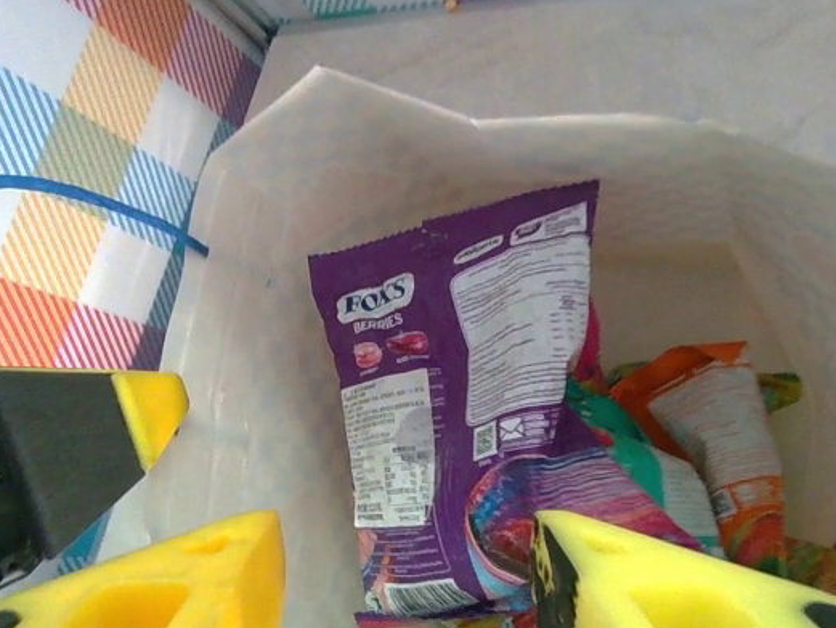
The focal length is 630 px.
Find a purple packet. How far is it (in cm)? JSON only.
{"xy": [454, 318], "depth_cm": 24.6}
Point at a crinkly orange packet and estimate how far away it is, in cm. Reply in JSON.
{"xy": [697, 400], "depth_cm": 32.1}
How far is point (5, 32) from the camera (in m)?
0.546
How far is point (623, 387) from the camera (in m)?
0.356
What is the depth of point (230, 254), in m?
0.276
